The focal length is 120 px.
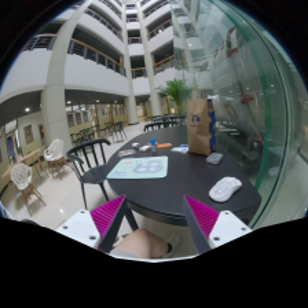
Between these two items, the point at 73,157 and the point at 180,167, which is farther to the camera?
the point at 73,157

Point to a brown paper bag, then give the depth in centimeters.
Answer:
(201,127), 54.7 centimeters

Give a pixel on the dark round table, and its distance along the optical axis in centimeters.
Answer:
[151, 196], 35.4 centimeters

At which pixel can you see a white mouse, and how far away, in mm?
(224,187), 294 mm

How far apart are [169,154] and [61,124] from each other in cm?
359.9

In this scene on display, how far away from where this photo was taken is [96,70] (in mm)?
3923

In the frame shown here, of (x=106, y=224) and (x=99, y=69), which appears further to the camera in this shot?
(x=99, y=69)

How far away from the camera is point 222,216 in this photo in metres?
0.090

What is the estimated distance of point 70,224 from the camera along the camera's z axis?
0.067 meters

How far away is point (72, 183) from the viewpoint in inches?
77.18

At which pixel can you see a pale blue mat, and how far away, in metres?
(140, 168), 0.543 metres

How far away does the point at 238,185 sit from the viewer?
0.946 feet

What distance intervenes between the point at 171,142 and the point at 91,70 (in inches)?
201.83

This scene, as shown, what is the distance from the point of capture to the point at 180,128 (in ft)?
4.745

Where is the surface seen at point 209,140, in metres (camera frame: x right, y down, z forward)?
(0.277, -0.063, 0.556)

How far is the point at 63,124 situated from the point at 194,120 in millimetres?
3761

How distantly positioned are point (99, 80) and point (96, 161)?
4761mm

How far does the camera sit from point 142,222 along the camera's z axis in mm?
1180

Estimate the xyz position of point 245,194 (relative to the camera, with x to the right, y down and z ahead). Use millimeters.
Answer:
(276, 124, 268)

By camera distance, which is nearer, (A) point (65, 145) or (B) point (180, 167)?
(B) point (180, 167)

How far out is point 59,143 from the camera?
225.1 centimetres
